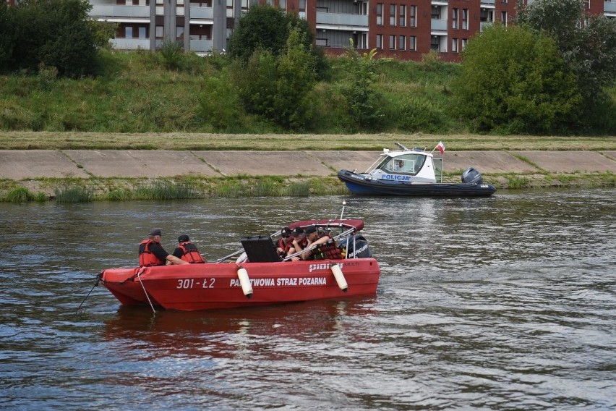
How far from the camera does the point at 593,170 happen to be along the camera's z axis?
1984 inches

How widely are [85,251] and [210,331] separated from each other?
859 centimetres

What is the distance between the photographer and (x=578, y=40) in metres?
66.8

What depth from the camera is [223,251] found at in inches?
912

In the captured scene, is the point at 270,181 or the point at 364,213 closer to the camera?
the point at 364,213

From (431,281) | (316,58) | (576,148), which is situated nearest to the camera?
(431,281)

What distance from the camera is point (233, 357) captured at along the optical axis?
13.9 m

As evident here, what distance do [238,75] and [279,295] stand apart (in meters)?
45.0

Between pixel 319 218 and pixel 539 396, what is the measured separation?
60.1 ft

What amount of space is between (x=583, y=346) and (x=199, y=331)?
6.08m

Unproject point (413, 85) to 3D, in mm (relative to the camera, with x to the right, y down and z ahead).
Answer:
(7968, -9118, 72125)

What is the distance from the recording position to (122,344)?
1470 centimetres

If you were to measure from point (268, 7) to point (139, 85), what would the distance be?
15165 millimetres

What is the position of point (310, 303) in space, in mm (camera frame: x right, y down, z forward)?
(47, 1837, 17859)

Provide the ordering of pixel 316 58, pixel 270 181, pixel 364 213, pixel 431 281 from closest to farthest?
pixel 431 281, pixel 364 213, pixel 270 181, pixel 316 58

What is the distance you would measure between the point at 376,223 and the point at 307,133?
29.9 m

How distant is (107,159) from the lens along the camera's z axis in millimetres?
40062

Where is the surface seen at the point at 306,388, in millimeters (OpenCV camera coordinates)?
(-24, 2374, 12383)

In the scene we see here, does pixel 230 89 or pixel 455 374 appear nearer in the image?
pixel 455 374

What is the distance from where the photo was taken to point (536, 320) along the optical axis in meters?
16.4

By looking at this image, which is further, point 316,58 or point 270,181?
point 316,58

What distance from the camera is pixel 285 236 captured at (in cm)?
1911

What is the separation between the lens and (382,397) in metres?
12.0
